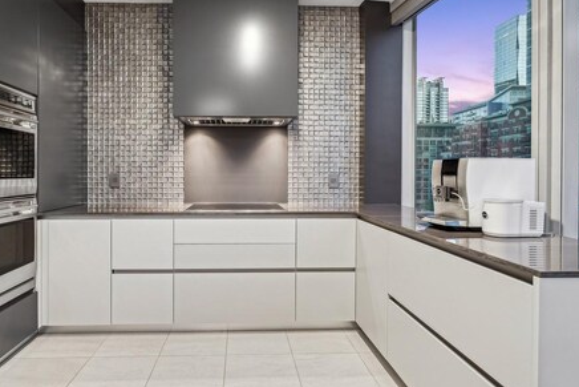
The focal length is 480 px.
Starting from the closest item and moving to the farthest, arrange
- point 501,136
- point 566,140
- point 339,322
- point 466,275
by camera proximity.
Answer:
1. point 466,275
2. point 566,140
3. point 501,136
4. point 339,322

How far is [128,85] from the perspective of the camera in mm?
3655

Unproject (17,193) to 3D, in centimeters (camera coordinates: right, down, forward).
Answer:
(-154, 0, 264)

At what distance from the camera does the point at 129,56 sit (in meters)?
3.65

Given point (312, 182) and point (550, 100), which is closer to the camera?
point (550, 100)

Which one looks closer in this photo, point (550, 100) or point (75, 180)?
point (550, 100)

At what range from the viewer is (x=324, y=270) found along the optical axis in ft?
10.7

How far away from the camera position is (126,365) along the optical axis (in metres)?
2.63

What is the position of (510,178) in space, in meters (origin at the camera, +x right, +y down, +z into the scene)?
(0.96, -0.06, 2.18)

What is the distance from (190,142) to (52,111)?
105cm

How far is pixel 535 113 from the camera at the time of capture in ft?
7.63

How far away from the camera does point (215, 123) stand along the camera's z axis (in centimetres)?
361

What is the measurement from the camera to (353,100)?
3861 millimetres

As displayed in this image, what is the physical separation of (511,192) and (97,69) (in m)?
3.00

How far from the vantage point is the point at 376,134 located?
3769 millimetres

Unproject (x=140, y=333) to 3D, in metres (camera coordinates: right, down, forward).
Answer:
(-0.99, 0.92, 3.16)

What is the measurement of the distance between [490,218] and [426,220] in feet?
1.70

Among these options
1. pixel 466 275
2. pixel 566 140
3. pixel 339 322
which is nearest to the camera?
pixel 466 275

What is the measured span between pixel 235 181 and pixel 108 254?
1.18 m

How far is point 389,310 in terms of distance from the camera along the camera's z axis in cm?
255

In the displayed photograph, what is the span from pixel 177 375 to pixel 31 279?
1.16 meters

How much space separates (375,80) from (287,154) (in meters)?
0.88

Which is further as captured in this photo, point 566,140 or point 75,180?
point 75,180
